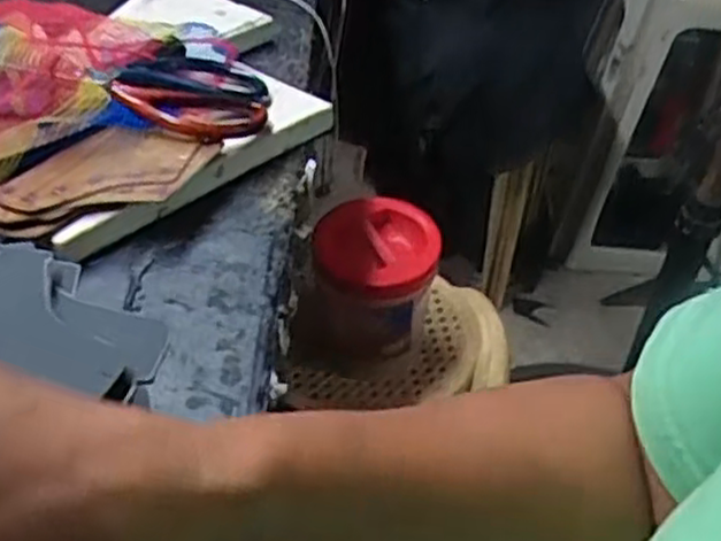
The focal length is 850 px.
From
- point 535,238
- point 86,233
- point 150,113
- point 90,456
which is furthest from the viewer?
point 535,238

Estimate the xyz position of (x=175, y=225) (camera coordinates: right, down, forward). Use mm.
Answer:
(-112, -27, 505)

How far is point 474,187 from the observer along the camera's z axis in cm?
148.5

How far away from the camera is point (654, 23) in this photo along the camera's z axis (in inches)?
55.77

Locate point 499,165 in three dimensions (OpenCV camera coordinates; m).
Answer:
(0.239, -0.181, 1.470)

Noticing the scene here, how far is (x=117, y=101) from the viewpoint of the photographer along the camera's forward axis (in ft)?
1.706

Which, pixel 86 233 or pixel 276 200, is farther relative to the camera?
pixel 276 200

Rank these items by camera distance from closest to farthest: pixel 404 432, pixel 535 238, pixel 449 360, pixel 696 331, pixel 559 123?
pixel 404 432
pixel 696 331
pixel 449 360
pixel 559 123
pixel 535 238

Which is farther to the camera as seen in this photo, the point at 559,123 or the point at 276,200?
the point at 559,123

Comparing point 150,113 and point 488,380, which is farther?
point 488,380

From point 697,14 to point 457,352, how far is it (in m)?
0.836

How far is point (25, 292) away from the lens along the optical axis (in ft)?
1.108

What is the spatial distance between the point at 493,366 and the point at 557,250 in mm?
857

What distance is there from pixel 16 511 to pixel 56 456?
15 millimetres

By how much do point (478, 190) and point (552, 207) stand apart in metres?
0.227

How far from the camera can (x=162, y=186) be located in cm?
48.7

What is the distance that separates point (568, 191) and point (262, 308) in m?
1.284

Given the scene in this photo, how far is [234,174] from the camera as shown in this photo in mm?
536

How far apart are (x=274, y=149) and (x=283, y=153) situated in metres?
0.011

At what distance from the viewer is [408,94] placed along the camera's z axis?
131.3 cm

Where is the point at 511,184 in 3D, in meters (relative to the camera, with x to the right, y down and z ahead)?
(0.263, -0.151, 1.493)

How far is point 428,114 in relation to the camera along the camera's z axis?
4.390 feet

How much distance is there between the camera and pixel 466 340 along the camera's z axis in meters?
0.899
